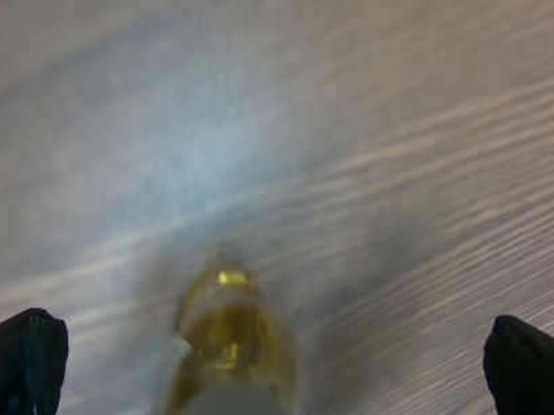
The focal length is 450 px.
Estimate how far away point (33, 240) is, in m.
0.240
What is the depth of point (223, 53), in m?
0.265
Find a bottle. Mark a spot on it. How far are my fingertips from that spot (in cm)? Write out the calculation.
Where the fingertips would meet: pixel (266, 334), depth ≈ 9.5 cm
Bottle: pixel (235, 366), depth ≈ 24.5 cm
Forward = object depth - fingertip depth = 24.5 - 9.5 = 15.0 cm
Right of the fingertips ≈ -1.9 cm
Down from the fingertips ≈ 7.1 cm
Total distance = √(forward² + right² + down²) = √(15.0² + (-1.9)² + 7.1²) = 16.7 cm
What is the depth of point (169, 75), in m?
0.259
